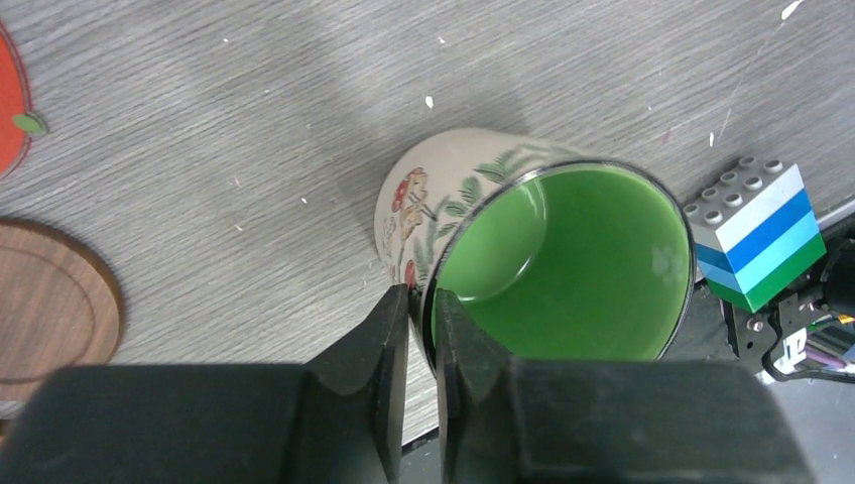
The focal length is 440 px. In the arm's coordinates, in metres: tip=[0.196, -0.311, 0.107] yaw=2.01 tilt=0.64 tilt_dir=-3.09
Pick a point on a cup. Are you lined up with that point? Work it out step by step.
Cup: pixel (526, 224)
Spot straight below the gripper: (396, 265)
Error right in the image ~ 0.069 m
Error up in the image ~ 0.008 m
Image right, in the arm's axes = (cos(yaw), sin(yaw)) = (cos(2.01), sin(2.01)) = (-0.425, 0.905)
Image up, in the arm's axes = (-sin(yaw), cos(yaw)) = (-0.905, -0.425)
Move = error right * image right + error up * image up = 0.069 * (-0.425, 0.905) + 0.008 * (-0.905, -0.425) = (-0.037, 0.059) m
Goal = tip + move = (0.196, -0.311) + (-0.037, 0.059) = (0.159, -0.252) m
Distance to move = sqrt((-0.037)**2 + 0.059**2) = 0.070 m
Lined up (within 0.02 m)? 0.070 >= 0.02, so no
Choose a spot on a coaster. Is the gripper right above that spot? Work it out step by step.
Coaster: pixel (60, 294)
Spot straight below the gripper: (396, 265)
Error right in the image ~ -0.147 m
Error up in the image ~ -0.021 m
Image right, in the arm's axes = (cos(yaw), sin(yaw)) = (cos(2.01), sin(2.01)) = (-0.425, 0.905)
Image up, in the arm's axes = (-sin(yaw), cos(yaw)) = (-0.905, -0.425)
Move = error right * image right + error up * image up = -0.147 * (-0.425, 0.905) + (-0.021) * (-0.905, -0.425) = (0.081, -0.124) m
Goal = tip + move = (0.196, -0.311) + (0.081, -0.124) = (0.277, -0.435) m
Distance to move = sqrt(0.081**2 + (-0.124)**2) = 0.148 m
Lined up (within 0.02 m)? 0.148 >= 0.02, so no
